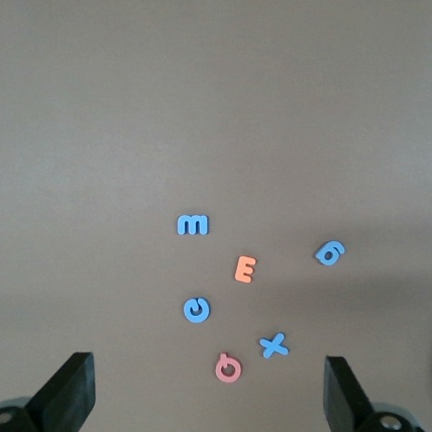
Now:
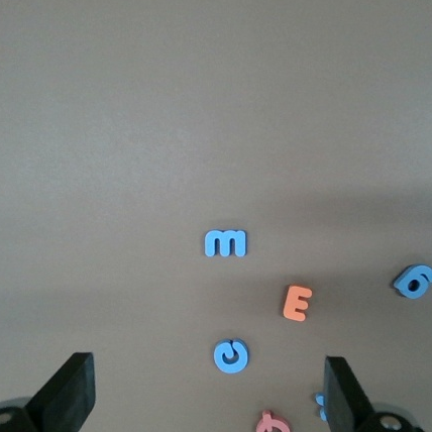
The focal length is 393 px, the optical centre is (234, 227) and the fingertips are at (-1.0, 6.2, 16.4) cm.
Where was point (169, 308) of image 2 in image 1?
[150, 274]
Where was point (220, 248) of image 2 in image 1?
[189, 228]
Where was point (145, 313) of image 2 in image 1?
[132, 278]
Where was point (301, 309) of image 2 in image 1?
[248, 273]
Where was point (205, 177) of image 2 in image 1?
[178, 176]
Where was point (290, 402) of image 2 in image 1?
[240, 344]
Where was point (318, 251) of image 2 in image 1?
[260, 231]
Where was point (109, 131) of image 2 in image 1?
[109, 143]
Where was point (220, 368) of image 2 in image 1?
[188, 319]
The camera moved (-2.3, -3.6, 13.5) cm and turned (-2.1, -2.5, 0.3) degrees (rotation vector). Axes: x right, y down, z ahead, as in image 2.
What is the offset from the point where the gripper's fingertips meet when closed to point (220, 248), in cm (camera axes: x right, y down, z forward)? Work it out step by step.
Match in image 1: (189, 228)
Lens distortion: small
Corrected for the turn = (189, 228) rotated by (2.1, 2.5, -0.3) degrees = (206, 214)
Shift in y = 214 - 248 = -34 px
Pixels from centre = 214 - 227 = -13 px
Depth = (focal length * move down - pixels from centre * move ahead) / shift = (393 * (-3.6) - (-13) * 13.5) / (-34) = (-1414.8 - (-175.5)) / (-34) = -1239.3 / (-34) = 36.4 cm
Right of the camera = (x - centre x) * depth / focal length = (220 - 234) * 36.4 / 393 = -1.3 cm
Down from the camera = (y - centre y) * depth / focal length = (248 - 227) * 36.4 / 393 = 1.9 cm
From the fingertips = (right, down, depth) - fingertips = (-1.3, 1.9, 36.4) - (-1.0, 6.2, 16.4) = (-0.3, -4.3, 20.0) cm
Would the fingertips close on that exact spot? no
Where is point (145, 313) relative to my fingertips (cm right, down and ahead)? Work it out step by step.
Match in image 1: (132, 278)
Lens distortion: small
Corrected for the turn = (132, 278) rotated by (2.1, 2.5, -0.3) degrees = (151, 263)
Shift in y = 263 - 313 = -50 px
Pixels from centre = 263 - 227 = 36 px
Depth = (focal length * move down - pixels from centre * move ahead) / shift = (393 * (-3.6) - 36 * 13.5) / (-50) = (-1414.8 - 486) / (-50) = -1900.8 / (-50) = 38.0 cm
Right of the camera = (x - centre x) * depth / focal length = (145 - 234) * 38.0 / 393 = -8.6 cm
Down from the camera = (y - centre y) * depth / focal length = (313 - 227) * 38.0 / 393 = 8.3 cm
From the fingertips = (right, down, depth) - fingertips = (-8.6, 8.3, 38.0) - (-1.0, 6.2, 16.4) = (-7.6, 2.1, 21.6) cm
Would the fingertips close on that exact spot? no
